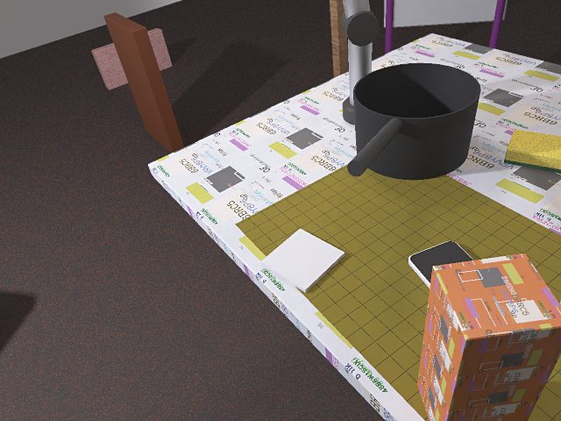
Is it the pot seen at [415, 138] or point [376, 311] that's farther from the camera?
pot seen at [415, 138]

Camera-to-tile seen at [302, 260] range in centimetres? A rough figure will do.
62

Quick check: how far is the pot seen at [415, 138] from the tile seen at [302, 260] in centimetres? A rough figure will do.
26

When you look at this picture and think about how far things are from the camera, which would you say is nearer, point [319, 252] or point [185, 170]?
point [319, 252]

